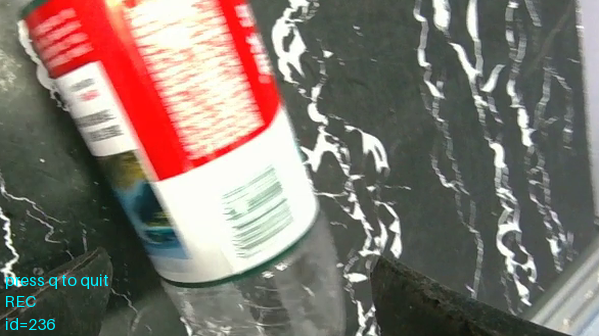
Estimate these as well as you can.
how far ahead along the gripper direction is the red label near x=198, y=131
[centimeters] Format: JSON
{"answer_cm": 0.9}
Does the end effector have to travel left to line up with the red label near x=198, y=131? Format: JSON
{"answer": true}
